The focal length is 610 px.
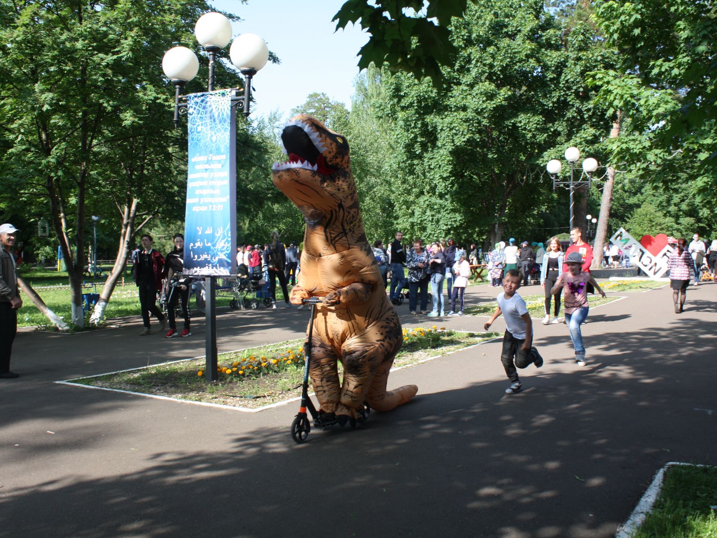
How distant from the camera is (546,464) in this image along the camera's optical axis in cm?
477

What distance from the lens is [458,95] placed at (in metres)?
28.6

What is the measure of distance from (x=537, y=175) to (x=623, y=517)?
30.7 m

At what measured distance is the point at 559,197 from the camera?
4253 cm

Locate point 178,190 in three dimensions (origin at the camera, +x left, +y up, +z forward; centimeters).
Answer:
(453, 197, 1522)

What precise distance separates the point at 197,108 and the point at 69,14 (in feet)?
18.2

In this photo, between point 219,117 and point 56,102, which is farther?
point 56,102

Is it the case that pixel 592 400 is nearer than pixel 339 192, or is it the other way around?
pixel 339 192

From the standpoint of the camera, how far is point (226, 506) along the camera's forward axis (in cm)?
411

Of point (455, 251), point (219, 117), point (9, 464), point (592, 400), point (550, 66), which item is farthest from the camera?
point (550, 66)

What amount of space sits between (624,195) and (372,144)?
36454mm

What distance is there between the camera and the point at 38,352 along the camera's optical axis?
1019cm

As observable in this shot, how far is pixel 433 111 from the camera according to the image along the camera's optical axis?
30.0 meters

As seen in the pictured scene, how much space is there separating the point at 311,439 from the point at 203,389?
2377 mm

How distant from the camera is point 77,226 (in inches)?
526

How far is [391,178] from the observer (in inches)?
1545

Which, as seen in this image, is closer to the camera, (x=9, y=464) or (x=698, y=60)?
(x=9, y=464)

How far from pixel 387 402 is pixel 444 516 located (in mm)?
2417

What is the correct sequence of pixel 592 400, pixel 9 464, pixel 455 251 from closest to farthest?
pixel 9 464
pixel 592 400
pixel 455 251

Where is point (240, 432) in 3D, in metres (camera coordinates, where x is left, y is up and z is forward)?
(1.12, -1.56, 5.76)

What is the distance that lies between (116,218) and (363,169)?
23.0 metres

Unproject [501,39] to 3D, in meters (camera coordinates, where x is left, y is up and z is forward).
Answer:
(-6.83, 10.98, 29.01)

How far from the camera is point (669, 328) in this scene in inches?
480
